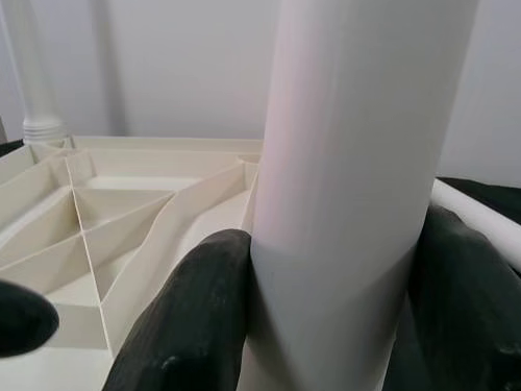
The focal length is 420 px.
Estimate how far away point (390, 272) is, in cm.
7.5
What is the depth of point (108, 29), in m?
0.54
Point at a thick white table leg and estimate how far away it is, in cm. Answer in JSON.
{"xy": [373, 33], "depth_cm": 6.2}
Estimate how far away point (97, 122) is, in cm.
60.5
